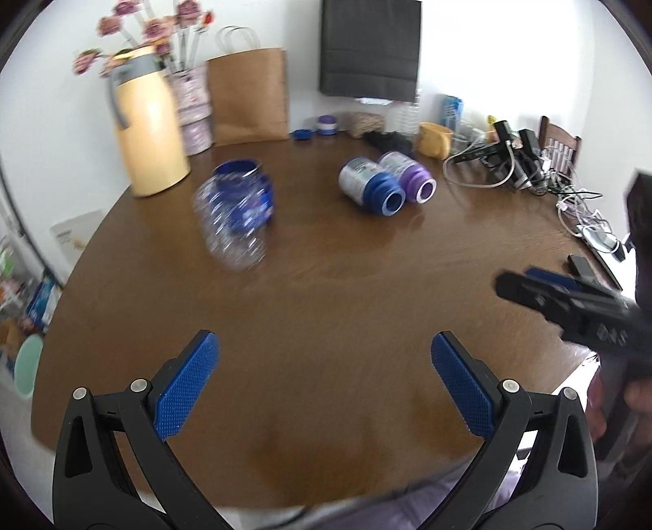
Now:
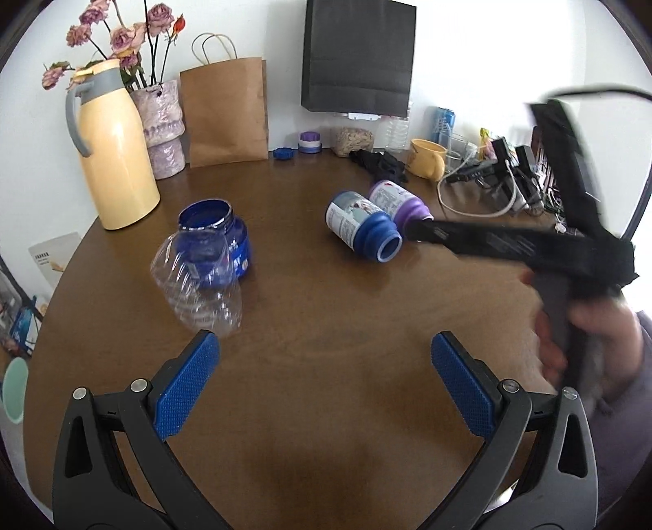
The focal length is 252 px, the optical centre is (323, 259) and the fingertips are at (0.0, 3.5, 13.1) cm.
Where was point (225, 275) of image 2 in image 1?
[254, 216]
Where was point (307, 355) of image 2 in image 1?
[320, 281]
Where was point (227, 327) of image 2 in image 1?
[251, 261]
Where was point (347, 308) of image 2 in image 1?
[356, 248]
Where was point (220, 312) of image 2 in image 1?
[246, 248]
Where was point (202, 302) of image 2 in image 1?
[233, 238]
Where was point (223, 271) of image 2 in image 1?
[252, 212]
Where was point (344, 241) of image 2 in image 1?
[354, 198]
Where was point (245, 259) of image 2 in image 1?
[269, 207]
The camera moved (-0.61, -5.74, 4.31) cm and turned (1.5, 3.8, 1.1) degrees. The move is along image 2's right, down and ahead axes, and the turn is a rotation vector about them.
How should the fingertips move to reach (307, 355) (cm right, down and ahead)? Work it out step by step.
Match in image 1: (320, 281)
Lens distortion: too large to triangulate
Depth ≈ 22.2 cm
Right of the camera ≈ -1.5 cm
Down from the camera ≈ 9.0 cm
From the fingertips = (right, down, depth) - fingertips = (-1.5, 9.0, 22.2) - (0.0, 3.5, 13.1) = (-1.5, 5.5, 9.1) cm
Would the fingertips close on that exact spot? no
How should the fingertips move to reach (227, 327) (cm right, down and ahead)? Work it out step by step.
Match in image 1: (251, 261)
Lens distortion: too large to triangulate
Depth ≈ 22.9 cm
Right of the camera ≈ -9.4 cm
Down from the camera ≈ 6.8 cm
From the fingertips = (right, down, depth) - fingertips = (-9.4, 6.8, 22.9) - (0.0, 3.5, 13.1) = (-9.4, 3.3, 9.8) cm
Would the fingertips close on that exact spot? no
